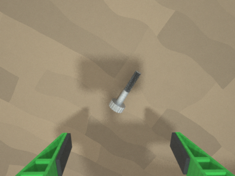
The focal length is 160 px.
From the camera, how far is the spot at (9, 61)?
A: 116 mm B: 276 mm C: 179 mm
C
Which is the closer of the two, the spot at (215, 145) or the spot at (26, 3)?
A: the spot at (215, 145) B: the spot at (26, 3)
B
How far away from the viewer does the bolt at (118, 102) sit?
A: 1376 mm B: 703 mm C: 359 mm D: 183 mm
D
